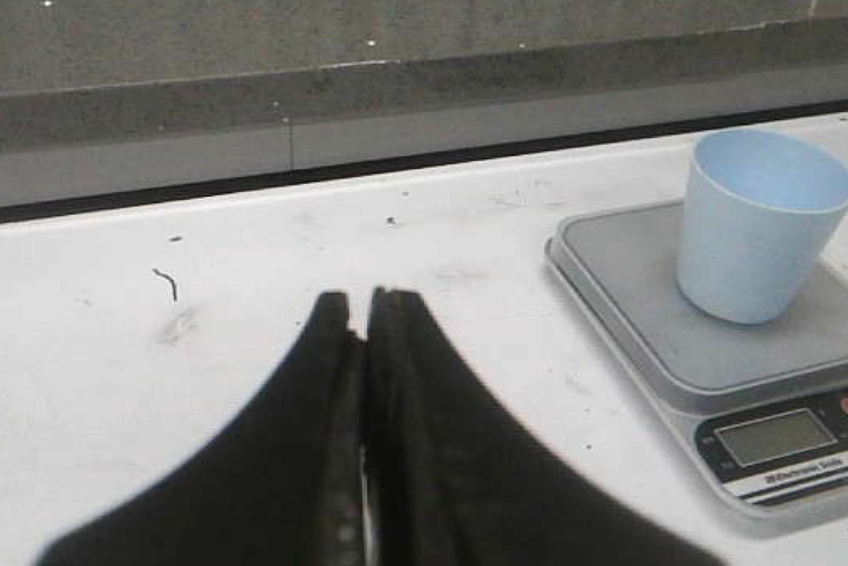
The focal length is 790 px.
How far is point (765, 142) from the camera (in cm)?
42.4
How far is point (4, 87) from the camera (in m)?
0.507
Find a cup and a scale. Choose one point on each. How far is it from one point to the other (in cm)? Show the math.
Cup: pixel (756, 239), depth ~ 38.1 cm
Scale: pixel (778, 407), depth ~ 39.5 cm
Offset across the image ~ 8.5 cm
Depth offset = 39.5 - 38.1 = 1.4 cm
Distance = sqrt(offset across the image**2 + depth offset**2) = sqrt(8.5**2 + 1.4**2) = 8.6 cm
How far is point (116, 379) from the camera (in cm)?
43.0
